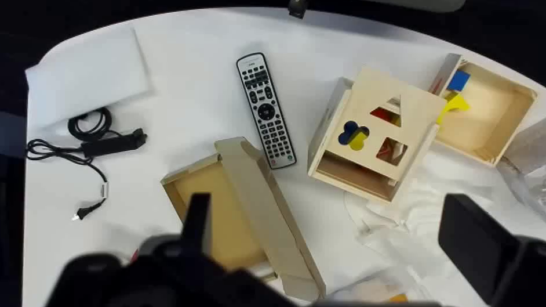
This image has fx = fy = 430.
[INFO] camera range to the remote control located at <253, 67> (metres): 0.730
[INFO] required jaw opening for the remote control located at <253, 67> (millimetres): 49
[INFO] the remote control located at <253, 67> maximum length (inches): 8.1
